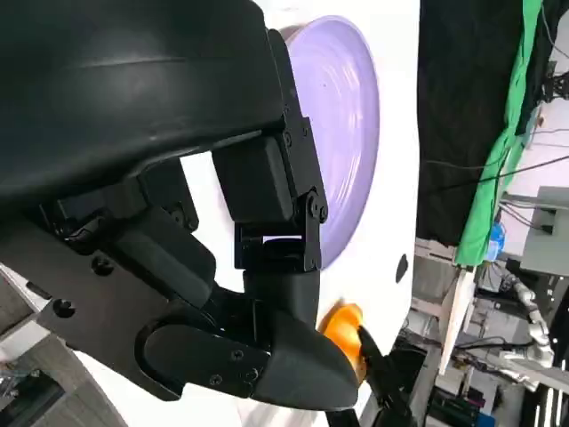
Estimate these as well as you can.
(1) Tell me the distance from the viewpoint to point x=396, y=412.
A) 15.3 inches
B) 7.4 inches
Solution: A
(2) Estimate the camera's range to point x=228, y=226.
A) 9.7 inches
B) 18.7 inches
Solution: A
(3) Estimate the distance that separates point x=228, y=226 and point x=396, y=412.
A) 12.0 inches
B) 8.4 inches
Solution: A
